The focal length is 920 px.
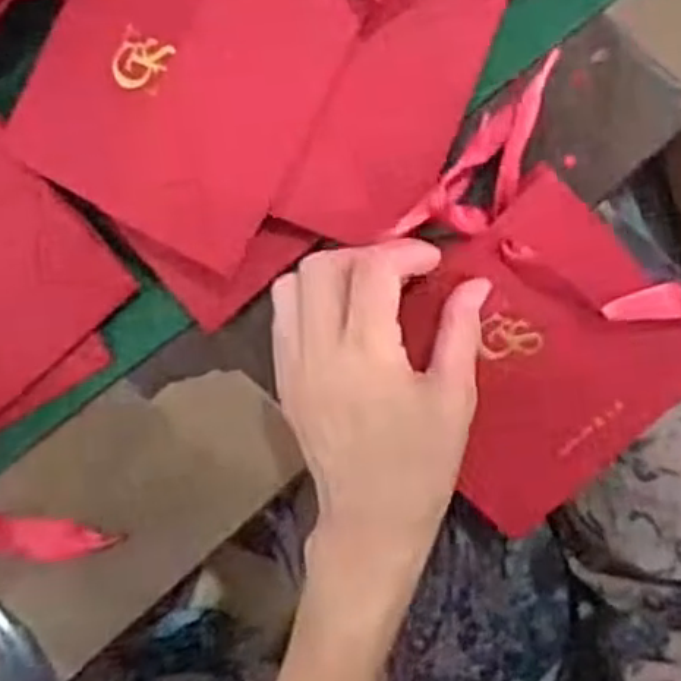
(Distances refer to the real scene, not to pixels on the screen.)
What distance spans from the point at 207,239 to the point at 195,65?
0.272ft

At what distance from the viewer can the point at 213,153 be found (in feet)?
1.396

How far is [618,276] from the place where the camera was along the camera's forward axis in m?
0.414

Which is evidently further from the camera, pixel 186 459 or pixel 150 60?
pixel 186 459

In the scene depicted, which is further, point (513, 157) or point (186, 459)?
point (186, 459)

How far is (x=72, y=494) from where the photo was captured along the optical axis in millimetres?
494

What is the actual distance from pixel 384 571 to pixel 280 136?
0.192 meters

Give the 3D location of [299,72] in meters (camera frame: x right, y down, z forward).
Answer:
(-0.019, -0.124, 0.415)

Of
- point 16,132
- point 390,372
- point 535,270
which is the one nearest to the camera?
point 390,372

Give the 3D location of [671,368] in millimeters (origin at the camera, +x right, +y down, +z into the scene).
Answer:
(162, 13, 442)

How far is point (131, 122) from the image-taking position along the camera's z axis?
1.432 ft

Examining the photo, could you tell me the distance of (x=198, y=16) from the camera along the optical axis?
428 mm

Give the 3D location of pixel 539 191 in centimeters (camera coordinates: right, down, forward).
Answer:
(9.1, -6.8, 40.7)

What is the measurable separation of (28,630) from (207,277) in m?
0.208

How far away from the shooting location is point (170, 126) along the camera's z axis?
43.1 cm

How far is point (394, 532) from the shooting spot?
372mm

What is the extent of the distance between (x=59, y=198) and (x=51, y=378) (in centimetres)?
9.2

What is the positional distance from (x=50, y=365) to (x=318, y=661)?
20.8 centimetres

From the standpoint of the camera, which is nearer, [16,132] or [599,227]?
[599,227]

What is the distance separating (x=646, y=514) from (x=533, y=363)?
0.378 feet

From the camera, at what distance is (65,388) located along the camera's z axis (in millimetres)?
489

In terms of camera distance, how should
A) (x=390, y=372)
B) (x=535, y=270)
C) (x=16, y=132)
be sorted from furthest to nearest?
(x=16, y=132) > (x=535, y=270) > (x=390, y=372)

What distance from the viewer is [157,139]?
0.434 meters
